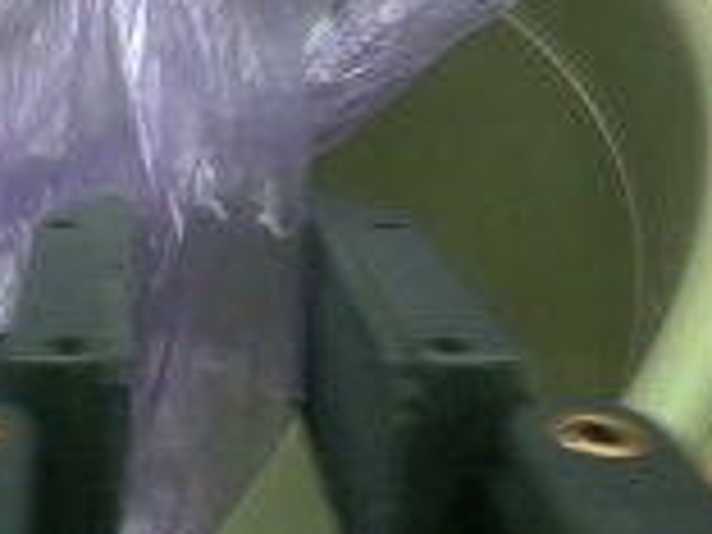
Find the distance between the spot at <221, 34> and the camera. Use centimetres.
Roughly 10.6 centimeters
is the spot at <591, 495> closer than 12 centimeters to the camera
Yes
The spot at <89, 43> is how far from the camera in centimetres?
Roughly 10.6 centimeters
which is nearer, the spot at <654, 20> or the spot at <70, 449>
The spot at <70, 449>
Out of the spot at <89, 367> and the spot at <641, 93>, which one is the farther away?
The spot at <641, 93>
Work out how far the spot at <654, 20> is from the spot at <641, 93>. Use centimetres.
Roughly 1.1 centimeters
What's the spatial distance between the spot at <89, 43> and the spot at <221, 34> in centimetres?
Roughly 1.5 centimeters
